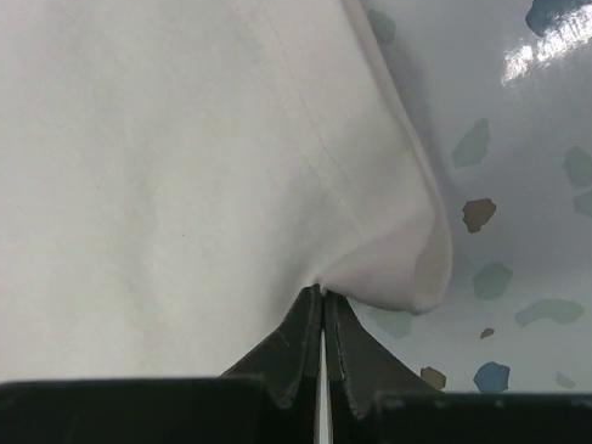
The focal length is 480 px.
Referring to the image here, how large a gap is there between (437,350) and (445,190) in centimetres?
6.0

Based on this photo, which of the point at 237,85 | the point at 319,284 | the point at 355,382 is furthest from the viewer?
the point at 319,284

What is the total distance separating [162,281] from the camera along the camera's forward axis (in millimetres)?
173

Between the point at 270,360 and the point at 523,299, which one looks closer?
the point at 270,360

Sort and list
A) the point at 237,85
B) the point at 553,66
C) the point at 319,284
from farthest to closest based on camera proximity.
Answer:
the point at 319,284 → the point at 237,85 → the point at 553,66

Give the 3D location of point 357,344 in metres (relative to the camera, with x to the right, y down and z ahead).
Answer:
(0.013, 0.025, 0.095)

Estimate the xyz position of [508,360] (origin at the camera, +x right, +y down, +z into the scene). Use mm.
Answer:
(70, 46, 152)

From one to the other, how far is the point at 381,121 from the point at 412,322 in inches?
2.69

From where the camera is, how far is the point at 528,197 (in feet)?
0.41

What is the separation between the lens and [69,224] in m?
0.17

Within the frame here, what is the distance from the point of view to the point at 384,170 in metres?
0.13

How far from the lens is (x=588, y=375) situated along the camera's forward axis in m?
0.15

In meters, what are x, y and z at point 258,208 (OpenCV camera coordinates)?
(-0.011, -0.004, 0.148)

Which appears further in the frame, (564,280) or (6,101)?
(6,101)

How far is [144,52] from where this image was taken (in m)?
0.13

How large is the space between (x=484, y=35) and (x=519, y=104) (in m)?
0.02

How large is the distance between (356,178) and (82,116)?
85mm

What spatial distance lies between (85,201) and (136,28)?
6.2cm

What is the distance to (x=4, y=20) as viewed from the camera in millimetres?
140

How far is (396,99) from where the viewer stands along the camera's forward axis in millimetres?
122

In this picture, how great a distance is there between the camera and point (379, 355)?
0.09 meters

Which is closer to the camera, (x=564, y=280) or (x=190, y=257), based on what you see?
(x=564, y=280)
